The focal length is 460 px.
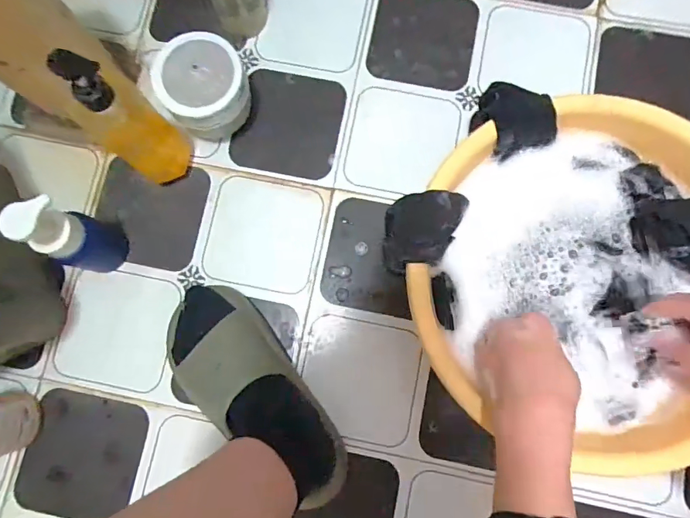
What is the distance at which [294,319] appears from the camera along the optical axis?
550 mm

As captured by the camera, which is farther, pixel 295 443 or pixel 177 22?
pixel 177 22

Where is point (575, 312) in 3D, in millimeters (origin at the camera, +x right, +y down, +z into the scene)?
(237, 55, 473)

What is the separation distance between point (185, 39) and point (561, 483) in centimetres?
53.6

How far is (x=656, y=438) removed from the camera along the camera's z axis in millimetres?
428

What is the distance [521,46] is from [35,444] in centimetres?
79.4

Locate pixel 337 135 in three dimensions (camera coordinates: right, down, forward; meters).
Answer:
(-0.010, -0.159, 0.586)

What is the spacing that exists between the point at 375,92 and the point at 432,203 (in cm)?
22.5

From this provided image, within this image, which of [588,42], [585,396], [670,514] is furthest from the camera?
[588,42]

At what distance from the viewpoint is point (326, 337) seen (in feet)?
1.80

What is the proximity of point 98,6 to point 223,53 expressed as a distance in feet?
0.68

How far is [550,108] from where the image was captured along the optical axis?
0.46 metres

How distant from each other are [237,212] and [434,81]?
0.31 m

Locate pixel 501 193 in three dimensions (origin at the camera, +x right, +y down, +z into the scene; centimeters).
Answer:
(16.6, -7.0, 48.5)

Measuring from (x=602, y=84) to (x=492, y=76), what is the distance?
152 millimetres

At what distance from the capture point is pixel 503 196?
0.48m

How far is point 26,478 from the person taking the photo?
53.7 centimetres

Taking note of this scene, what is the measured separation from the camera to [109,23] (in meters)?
0.58

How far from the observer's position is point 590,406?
45.8 centimetres

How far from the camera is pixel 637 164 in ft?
1.61

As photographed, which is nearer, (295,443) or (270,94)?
(295,443)

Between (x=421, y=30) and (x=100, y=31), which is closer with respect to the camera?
(x=100, y=31)

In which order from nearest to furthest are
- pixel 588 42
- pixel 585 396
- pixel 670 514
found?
pixel 585 396 → pixel 670 514 → pixel 588 42
